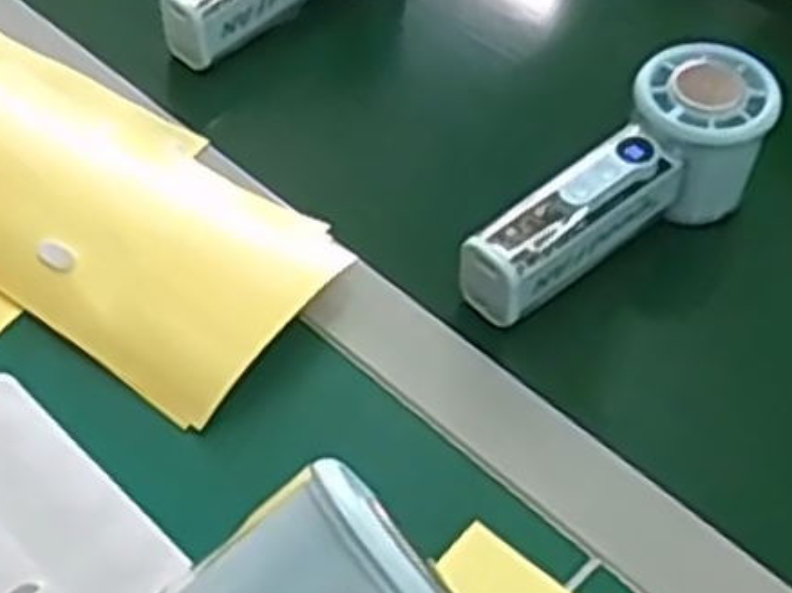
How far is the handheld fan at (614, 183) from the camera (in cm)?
54.1
